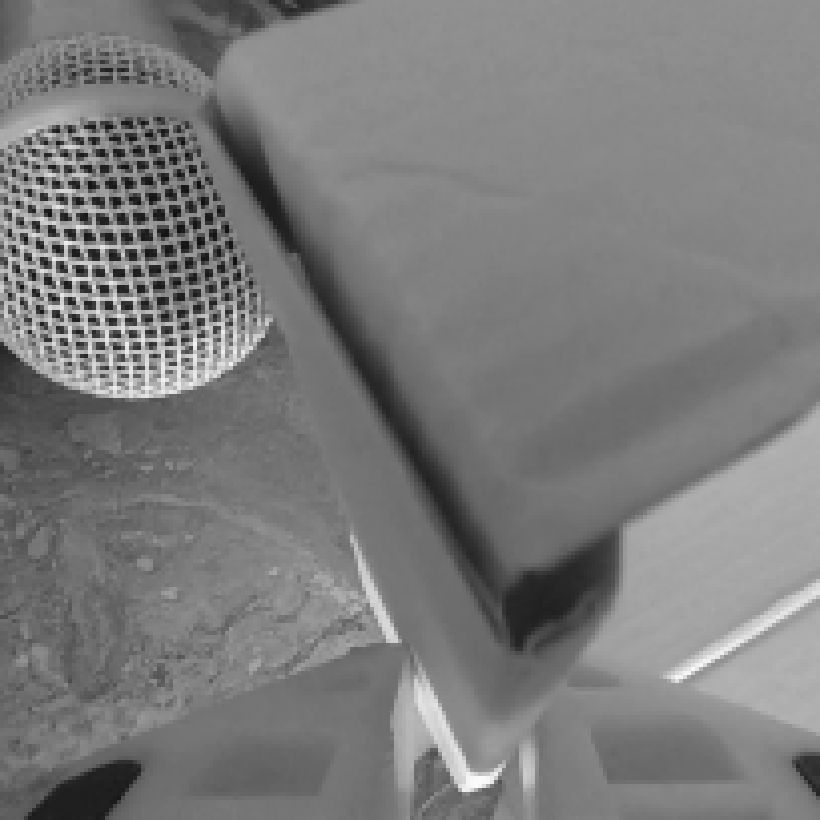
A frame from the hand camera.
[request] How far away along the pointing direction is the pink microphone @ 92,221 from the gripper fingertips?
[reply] ~0.032 m
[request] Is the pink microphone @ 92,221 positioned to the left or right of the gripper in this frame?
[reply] left
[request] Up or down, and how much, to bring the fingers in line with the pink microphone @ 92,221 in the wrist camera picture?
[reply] 0.049 m up
